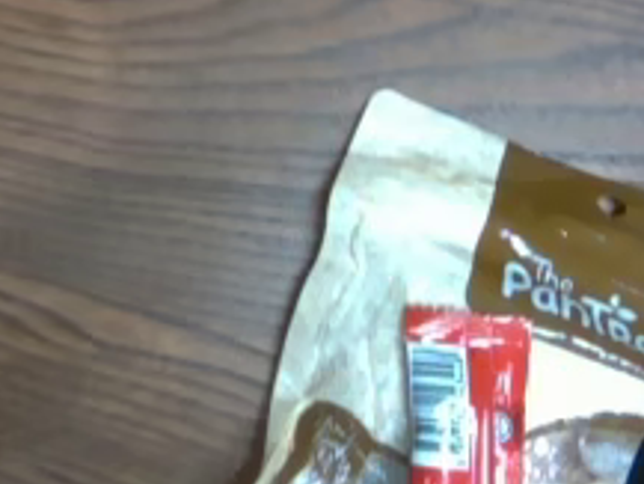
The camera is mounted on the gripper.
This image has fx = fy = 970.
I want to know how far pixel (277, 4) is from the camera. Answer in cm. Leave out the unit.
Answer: 32.2
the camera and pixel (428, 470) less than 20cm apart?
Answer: No
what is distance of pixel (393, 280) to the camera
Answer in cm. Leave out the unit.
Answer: 29.2
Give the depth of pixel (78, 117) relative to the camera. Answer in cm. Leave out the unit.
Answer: 31.2
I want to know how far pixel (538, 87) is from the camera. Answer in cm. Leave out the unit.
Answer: 32.7
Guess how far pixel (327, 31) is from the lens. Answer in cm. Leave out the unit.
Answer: 32.3
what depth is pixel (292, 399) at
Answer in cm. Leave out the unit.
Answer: 30.2
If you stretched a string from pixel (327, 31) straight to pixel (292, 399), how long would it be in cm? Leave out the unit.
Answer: 11.9
